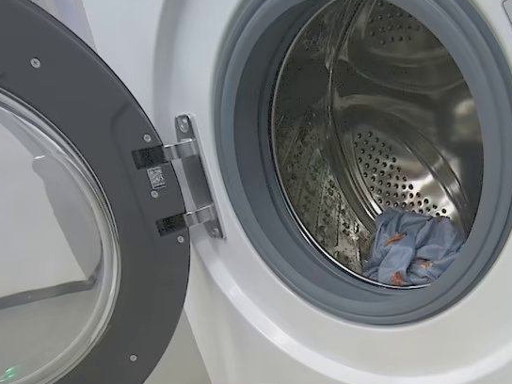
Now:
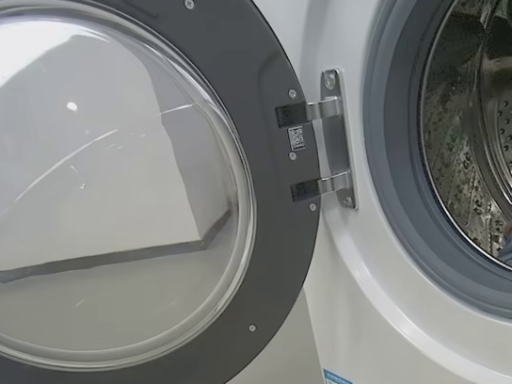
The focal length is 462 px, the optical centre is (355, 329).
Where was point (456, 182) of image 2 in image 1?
[324, 207]
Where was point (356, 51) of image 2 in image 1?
[203, 97]
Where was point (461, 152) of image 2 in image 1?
[325, 181]
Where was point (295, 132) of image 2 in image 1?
[154, 172]
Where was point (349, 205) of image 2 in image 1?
[217, 235]
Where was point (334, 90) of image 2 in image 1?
[188, 133]
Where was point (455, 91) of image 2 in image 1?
[311, 126]
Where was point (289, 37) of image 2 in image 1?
[139, 87]
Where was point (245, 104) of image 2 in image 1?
[101, 150]
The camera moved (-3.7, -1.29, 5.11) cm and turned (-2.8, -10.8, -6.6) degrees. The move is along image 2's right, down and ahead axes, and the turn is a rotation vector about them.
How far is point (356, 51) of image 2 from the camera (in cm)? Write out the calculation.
In image 1: (203, 97)
Lens distortion: small
With the camera's turn undone = (203, 97) rotated by (2.8, 10.8, 6.6) degrees = (320, 66)
Shift in x = 320 - 356 = -36 px
Pixels from centre = 320 - 355 = -35 px
Depth = (focal length · move right - pixels from centre · move ahead) / shift = (462 · (-3.7) - (-35) · 5.11) / (-36) = (-1709.4 - (-178.85)) / (-36) = -1530.55 / (-36) = 42.5 cm
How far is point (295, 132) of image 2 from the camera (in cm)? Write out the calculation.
In image 1: (154, 172)
Lens distortion: small
With the camera's turn undone = (154, 172) rotated by (2.8, 10.8, 6.6) degrees = (267, 140)
Shift in x = 267 - 295 = -28 px
Pixels from centre = 267 - 355 = -88 px
Depth = (focal length · move right - pixels from centre · move ahead) / shift = (462 · (-3.7) - (-88) · 5.11) / (-28) = (-1709.4 - (-449.68)) / (-28) = -1259.72 / (-28) = 45.0 cm
